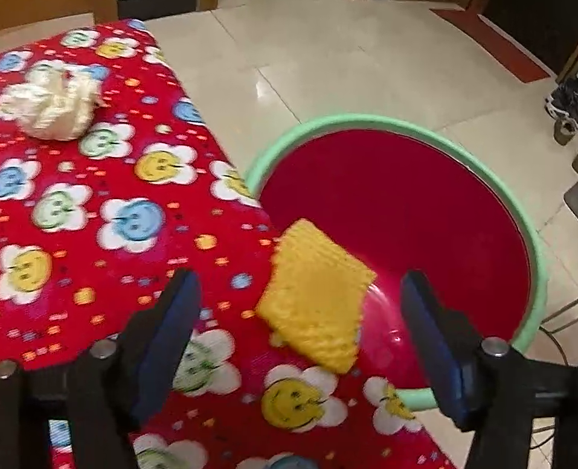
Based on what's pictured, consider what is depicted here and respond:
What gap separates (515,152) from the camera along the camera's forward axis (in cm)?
120.2

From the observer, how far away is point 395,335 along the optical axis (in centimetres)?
45.6

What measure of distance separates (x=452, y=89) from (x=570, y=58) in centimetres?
110.4

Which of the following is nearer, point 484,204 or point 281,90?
point 484,204

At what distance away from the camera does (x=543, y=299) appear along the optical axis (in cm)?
22.4

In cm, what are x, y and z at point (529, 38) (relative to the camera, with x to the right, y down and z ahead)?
(158.6, -122.9, 180.3)

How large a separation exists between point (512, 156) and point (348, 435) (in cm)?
135.4

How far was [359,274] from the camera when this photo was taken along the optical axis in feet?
0.676

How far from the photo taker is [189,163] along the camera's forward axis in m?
0.230

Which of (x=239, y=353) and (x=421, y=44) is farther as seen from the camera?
(x=421, y=44)

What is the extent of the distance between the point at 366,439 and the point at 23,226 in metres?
0.222

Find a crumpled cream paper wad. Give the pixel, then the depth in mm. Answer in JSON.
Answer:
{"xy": [53, 108], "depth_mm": 192}

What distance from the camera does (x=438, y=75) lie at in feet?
4.573

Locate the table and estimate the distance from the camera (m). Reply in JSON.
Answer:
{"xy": [80, 214], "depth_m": 0.195}

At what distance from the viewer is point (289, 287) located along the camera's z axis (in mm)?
177

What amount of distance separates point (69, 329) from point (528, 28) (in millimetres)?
2689

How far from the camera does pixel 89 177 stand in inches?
8.31

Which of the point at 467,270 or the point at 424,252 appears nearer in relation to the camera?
the point at 467,270

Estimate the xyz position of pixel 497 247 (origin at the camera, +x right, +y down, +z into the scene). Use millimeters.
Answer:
(186, 17, 297)
